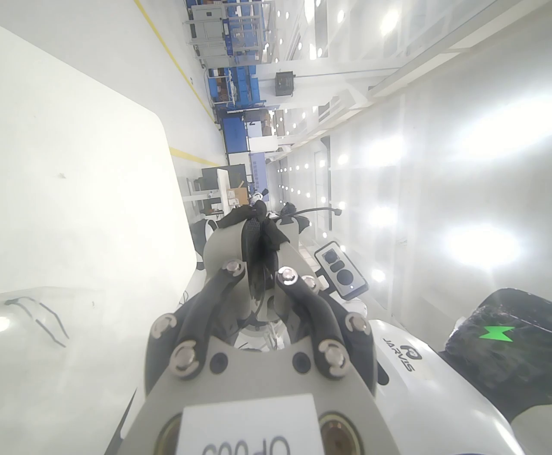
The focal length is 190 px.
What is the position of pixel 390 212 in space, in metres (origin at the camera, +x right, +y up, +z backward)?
(3.064, 0.331, -4.726)

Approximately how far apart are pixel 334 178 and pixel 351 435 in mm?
7074

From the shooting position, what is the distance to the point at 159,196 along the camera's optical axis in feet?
1.961

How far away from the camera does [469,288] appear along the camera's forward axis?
3.445 meters

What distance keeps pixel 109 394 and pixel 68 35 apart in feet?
6.263

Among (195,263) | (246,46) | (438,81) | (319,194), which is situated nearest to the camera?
(195,263)

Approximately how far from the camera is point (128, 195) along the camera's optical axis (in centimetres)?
45.0

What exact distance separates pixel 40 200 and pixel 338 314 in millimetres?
387

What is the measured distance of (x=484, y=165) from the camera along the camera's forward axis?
3.171 metres

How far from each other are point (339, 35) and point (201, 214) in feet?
19.366

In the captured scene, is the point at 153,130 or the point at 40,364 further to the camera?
the point at 153,130

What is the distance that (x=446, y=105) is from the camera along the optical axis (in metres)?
3.607

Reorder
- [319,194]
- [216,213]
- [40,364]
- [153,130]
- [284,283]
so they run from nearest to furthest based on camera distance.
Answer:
[284,283] → [40,364] → [153,130] → [216,213] → [319,194]

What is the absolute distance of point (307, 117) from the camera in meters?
6.672

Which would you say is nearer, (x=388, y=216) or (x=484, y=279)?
(x=484, y=279)

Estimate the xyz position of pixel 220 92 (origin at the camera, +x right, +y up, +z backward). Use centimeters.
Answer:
(-125.8, 371.5, -534.2)

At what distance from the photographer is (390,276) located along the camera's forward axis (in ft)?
15.762

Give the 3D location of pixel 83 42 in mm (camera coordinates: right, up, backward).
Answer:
(-1207, 1222, -1277)

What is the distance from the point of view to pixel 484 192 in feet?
10.501

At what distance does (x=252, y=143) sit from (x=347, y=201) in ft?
11.988

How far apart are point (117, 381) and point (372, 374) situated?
1.527 ft

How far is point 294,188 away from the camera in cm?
709.5

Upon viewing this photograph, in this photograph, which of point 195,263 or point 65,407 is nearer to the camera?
point 65,407
